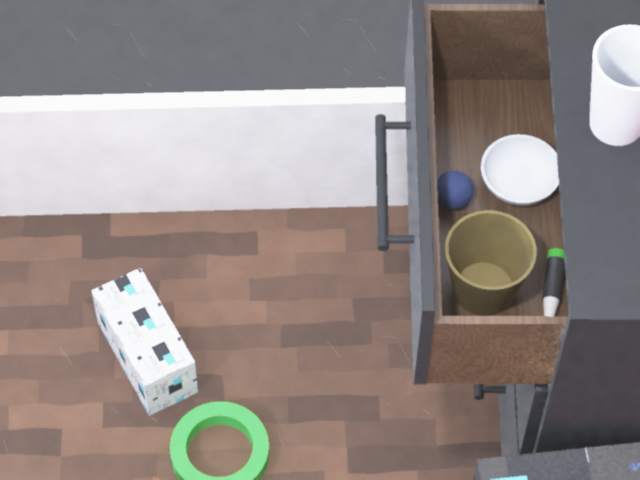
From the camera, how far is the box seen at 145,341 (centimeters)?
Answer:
215 cm
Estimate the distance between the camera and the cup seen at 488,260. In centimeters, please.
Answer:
189 cm
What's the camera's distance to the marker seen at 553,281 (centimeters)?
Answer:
187 cm
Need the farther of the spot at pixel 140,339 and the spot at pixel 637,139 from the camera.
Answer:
the spot at pixel 140,339
